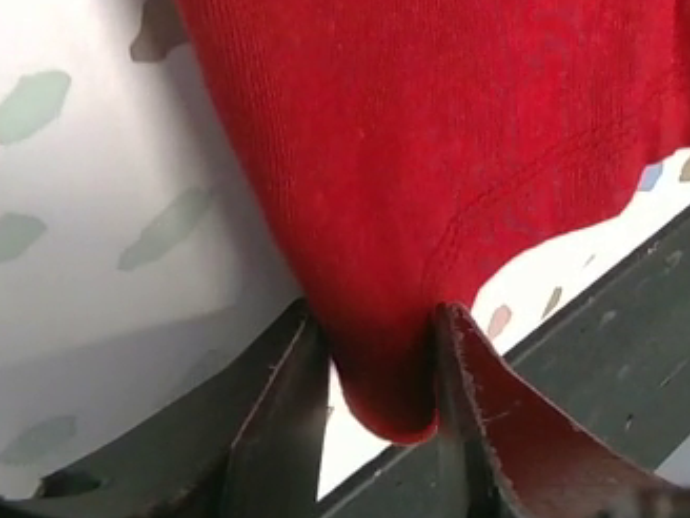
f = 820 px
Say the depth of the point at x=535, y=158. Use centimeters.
~16.1 cm

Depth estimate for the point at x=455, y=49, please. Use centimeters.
~13.7 cm

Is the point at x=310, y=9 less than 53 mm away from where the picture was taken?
no

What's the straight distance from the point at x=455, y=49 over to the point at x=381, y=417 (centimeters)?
~6.8 cm

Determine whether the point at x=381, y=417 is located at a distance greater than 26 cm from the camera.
no

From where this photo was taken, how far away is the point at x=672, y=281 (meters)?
~0.242 m

